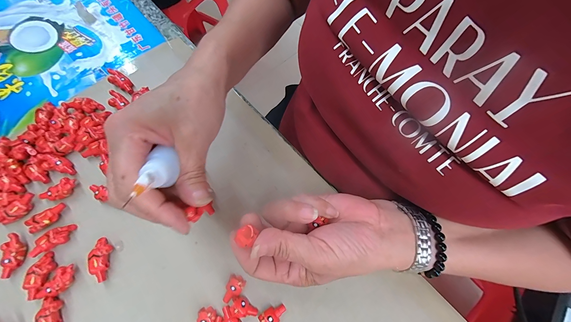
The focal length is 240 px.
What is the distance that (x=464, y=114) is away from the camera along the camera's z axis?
15.6 centimetres

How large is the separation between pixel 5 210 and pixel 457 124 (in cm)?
43.0

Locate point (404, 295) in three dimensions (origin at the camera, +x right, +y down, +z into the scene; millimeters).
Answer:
(120, 135, 244)

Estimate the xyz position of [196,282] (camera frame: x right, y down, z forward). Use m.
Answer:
(-0.090, 0.122, 0.243)

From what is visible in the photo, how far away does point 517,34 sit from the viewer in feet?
0.403

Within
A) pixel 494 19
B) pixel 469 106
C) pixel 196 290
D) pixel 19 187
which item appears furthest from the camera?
pixel 19 187

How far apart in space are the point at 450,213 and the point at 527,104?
0.099 metres

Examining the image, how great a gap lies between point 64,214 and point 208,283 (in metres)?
0.181

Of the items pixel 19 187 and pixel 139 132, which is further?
pixel 19 187

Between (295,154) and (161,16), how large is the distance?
0.312m

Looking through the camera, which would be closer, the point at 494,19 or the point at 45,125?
the point at 494,19

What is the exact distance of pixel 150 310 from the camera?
0.240 metres

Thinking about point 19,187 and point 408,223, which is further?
point 19,187

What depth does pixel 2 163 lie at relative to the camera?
0.918 ft

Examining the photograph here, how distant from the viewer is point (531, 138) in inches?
5.49

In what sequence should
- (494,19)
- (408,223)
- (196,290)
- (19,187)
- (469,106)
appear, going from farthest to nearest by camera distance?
(19,187), (196,290), (408,223), (469,106), (494,19)

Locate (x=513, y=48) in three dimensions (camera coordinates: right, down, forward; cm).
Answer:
(11.9, -5.8, 12.6)

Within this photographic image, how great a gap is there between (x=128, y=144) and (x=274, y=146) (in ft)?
0.596

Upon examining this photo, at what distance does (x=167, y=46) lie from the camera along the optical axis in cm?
35.6

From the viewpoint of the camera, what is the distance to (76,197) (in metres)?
0.275

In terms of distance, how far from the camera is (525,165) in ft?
0.477

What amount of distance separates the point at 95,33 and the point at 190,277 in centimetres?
37.6

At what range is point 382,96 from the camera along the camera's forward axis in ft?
0.634
